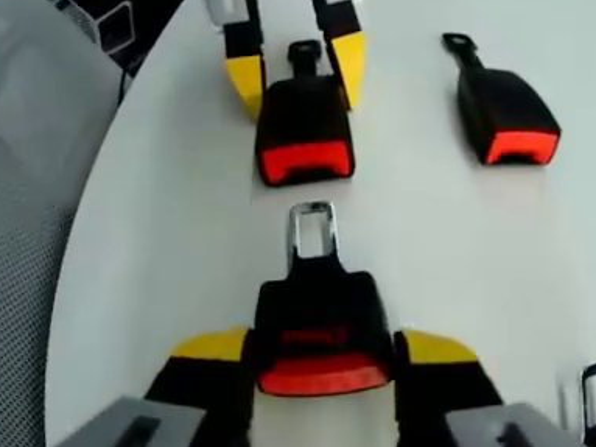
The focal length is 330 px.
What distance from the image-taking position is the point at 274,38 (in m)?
0.273

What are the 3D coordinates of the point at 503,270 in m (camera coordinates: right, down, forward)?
(0.096, 0.024, 0.132)

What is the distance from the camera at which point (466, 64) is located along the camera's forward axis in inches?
8.14

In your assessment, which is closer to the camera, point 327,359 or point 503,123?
point 327,359

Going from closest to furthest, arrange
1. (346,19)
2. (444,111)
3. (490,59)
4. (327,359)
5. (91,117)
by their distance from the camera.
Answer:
(327,359) < (346,19) < (444,111) < (490,59) < (91,117)

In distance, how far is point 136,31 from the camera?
133.7 cm

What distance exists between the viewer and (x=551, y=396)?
9.6 centimetres

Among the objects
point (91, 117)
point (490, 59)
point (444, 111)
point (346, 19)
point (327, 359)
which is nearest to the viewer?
point (327, 359)

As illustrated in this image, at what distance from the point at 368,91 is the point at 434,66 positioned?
6.4 centimetres

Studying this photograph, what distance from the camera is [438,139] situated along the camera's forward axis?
17.8cm

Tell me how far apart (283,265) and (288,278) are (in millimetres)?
21

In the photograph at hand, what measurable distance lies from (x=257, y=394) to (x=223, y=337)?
4.2 centimetres

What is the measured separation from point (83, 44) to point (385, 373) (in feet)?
1.170

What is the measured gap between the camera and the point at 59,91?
8.43 inches

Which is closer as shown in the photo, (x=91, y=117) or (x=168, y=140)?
(x=168, y=140)

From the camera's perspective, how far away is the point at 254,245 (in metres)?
0.163

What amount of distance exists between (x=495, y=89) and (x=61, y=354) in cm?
29.6

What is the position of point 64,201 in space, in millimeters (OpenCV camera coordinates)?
(-187, -12, 215)

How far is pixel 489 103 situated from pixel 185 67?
10.17 inches

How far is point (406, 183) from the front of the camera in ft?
0.546

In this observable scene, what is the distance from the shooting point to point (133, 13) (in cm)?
124.7

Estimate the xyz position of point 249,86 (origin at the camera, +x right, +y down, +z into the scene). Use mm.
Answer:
(-30, -83, 186)
